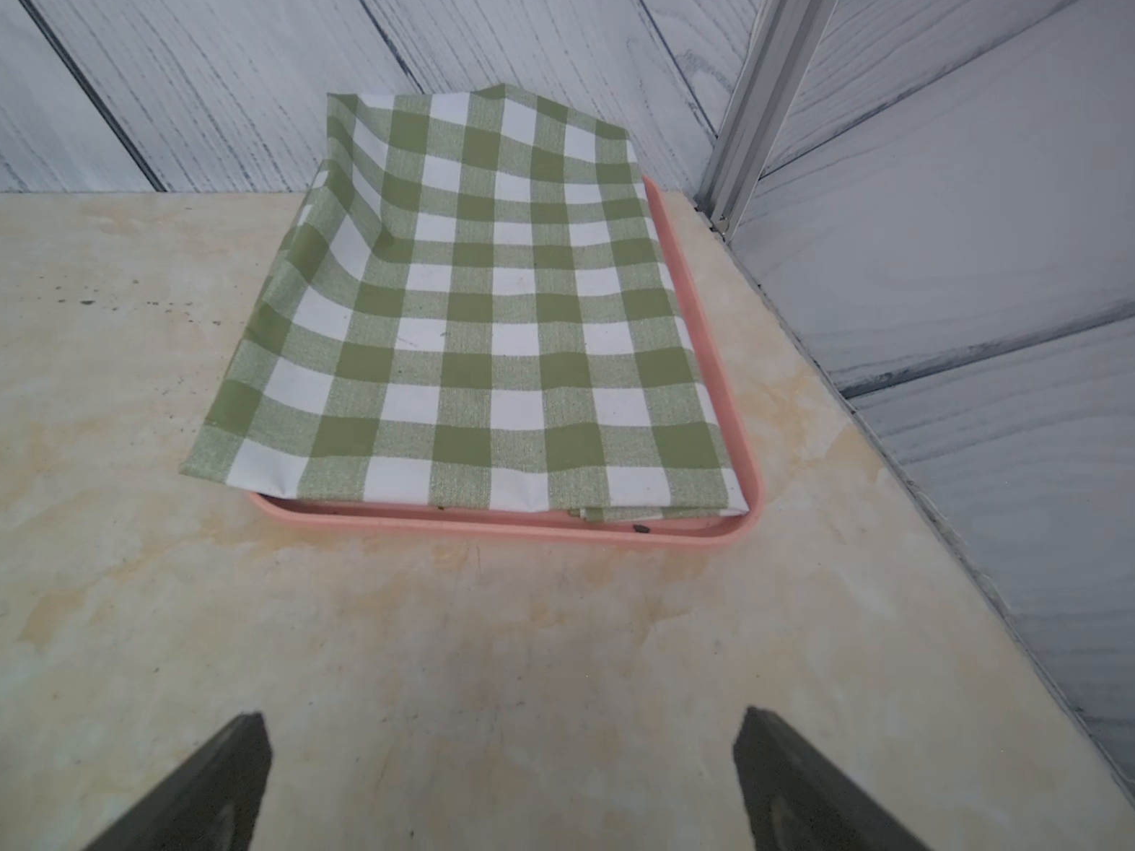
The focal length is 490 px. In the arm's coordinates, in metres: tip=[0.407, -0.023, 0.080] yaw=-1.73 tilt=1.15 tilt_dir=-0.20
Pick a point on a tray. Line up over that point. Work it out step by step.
Tray: pixel (320, 515)
Spot straight below the gripper: (491, 776)
Error right in the picture ≈ -0.065 m
Error up in the picture ≈ 0.073 m
Picture right, in the arm's axes = (cos(yaw), sin(yaw)) = (cos(-1.73), sin(-1.73)) = (-0.159, -0.987)
Picture up, in the arm's axes = (-sin(yaw), cos(yaw)) = (0.987, -0.159)
Move = error right * picture right + error up * picture up = -0.065 * (-0.159, -0.987) + 0.073 * (0.987, -0.159) = (0.082, 0.053) m
Target = tip + move = (0.407, -0.023) + (0.082, 0.053) = (0.489, 0.030) m
Length of the move = sqrt(0.082^2 + 0.053^2) = 0.098 m
Lined up already (within 0.02 m)? 0.098 >= 0.02, so no
